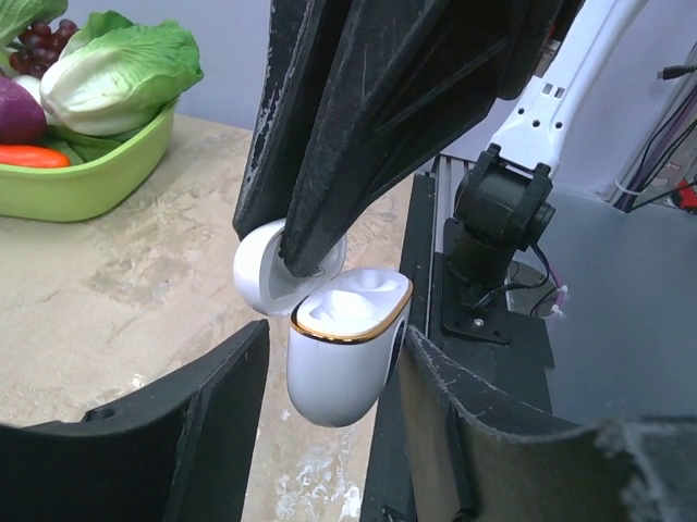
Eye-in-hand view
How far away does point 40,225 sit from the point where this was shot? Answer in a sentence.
The range from the camera to point 40,225 is 451 millimeters.

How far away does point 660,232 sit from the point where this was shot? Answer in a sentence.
The range from the camera to point 660,232 is 642 millimeters.

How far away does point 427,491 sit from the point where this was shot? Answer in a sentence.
The range from the camera to point 427,491 is 97 millimeters.

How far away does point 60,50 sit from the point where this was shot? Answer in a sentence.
The range from the camera to point 60,50 is 511 millimeters.

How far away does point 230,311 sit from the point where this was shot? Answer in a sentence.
The range from the camera to point 230,311 is 407 millimeters.

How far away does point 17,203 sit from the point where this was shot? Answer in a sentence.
The range from the camera to point 17,203 is 428 millimeters.

